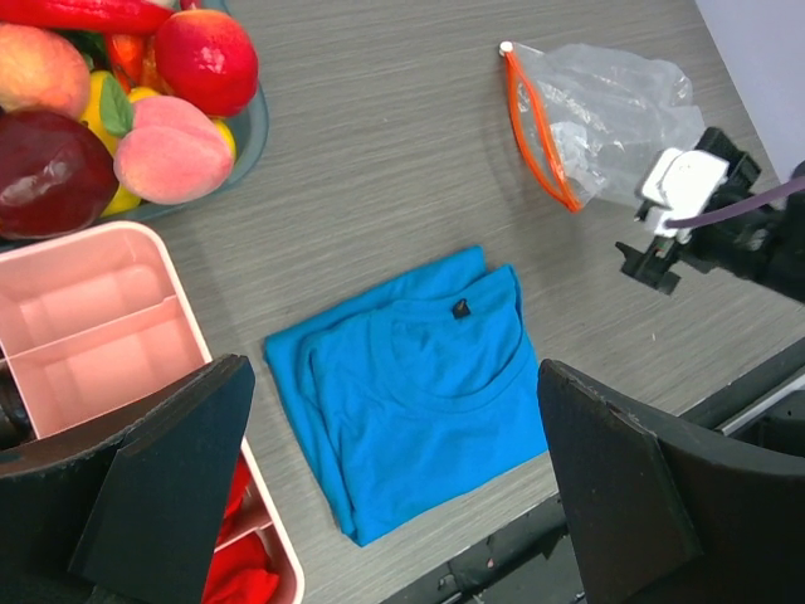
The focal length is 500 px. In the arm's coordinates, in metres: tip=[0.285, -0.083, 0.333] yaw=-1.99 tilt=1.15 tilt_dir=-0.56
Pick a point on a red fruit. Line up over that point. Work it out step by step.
Red fruit: at (205, 57)
Going straight down, the gripper lands at: (292, 408)
Gap right in the image ≈ -0.084 m
Gap up in the image ≈ 0.235 m
Image right, in the arm's axes = (cos(yaw), sin(yaw)) = (cos(-1.99), sin(-1.99)) = (-0.407, -0.913)
Image up, in the arm's axes = (-sin(yaw), cos(yaw)) = (0.913, -0.407)
Move = gap right · image right + gap up · image up = -0.084 · (-0.407, -0.913) + 0.235 · (0.913, -0.407) = (0.249, -0.019) m
Goal = tip + move = (0.285, -0.083) + (0.249, -0.019) = (0.534, -0.102) m
Distance to move = √(0.249² + (-0.019)²) = 0.250 m
Lined up before moving (within 0.02 m)? 0.250 ≥ 0.02, so no
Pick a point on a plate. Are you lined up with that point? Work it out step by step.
Plate: at (253, 131)
Going straight down, the gripper lands at: (292, 408)
Gap right in the image ≈ -0.049 m
Gap up in the image ≈ 0.219 m
Image right, in the arm's axes = (cos(yaw), sin(yaw)) = (cos(-1.99), sin(-1.99)) = (-0.407, -0.913)
Image up, in the arm's axes = (-sin(yaw), cos(yaw)) = (0.913, -0.407)
Move = gap right · image right + gap up · image up = -0.049 · (-0.407, -0.913) + 0.219 · (0.913, -0.407) = (0.220, -0.044) m
Goal = tip + move = (0.285, -0.083) + (0.220, -0.044) = (0.505, -0.127) m
Distance to move = √(0.220² + (-0.044)²) = 0.224 m
Lined up (within 0.02 m)? 0.224 ≥ 0.02, so no
